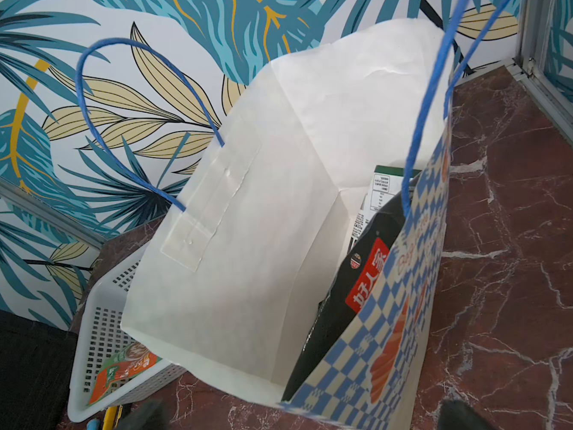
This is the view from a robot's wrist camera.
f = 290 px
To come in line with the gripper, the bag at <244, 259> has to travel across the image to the right.
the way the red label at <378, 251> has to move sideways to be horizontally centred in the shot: left.
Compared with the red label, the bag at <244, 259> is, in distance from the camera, farther.
